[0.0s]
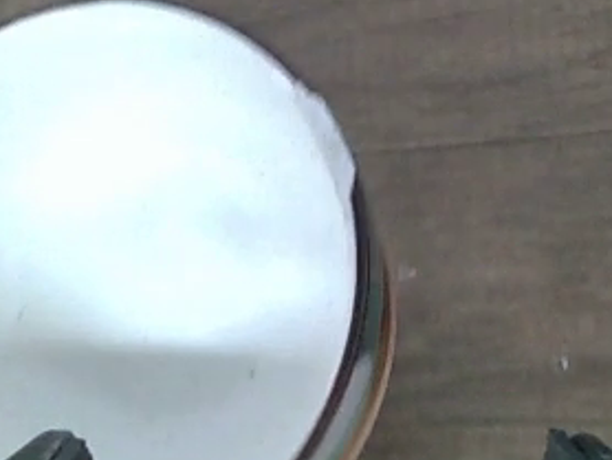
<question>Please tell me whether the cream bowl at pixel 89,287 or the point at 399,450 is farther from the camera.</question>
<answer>The point at 399,450</answer>
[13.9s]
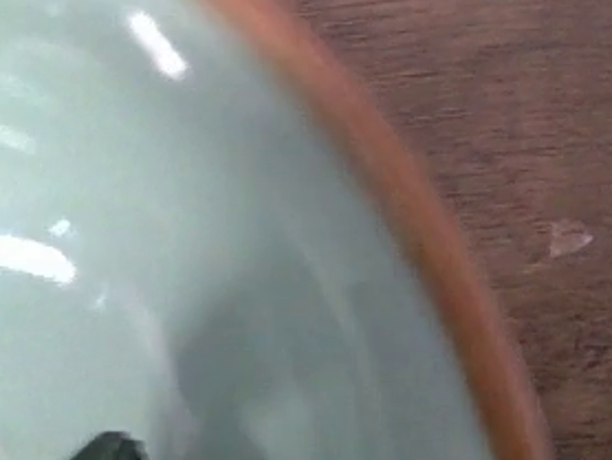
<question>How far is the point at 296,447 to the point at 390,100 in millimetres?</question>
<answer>49 mm</answer>
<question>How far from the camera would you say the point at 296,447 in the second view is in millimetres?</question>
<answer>119 mm</answer>
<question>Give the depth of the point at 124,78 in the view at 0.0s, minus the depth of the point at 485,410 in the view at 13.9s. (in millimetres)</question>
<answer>58 mm</answer>
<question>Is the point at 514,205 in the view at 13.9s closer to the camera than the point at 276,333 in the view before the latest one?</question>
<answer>Yes</answer>
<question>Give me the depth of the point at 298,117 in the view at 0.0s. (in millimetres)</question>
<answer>158 mm</answer>
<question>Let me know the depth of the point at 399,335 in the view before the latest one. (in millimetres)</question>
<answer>249 mm</answer>
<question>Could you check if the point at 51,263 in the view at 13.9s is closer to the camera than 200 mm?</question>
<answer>Yes</answer>
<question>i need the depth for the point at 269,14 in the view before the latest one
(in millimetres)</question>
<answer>282 mm</answer>
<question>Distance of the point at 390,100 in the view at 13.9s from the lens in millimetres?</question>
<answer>117 mm</answer>
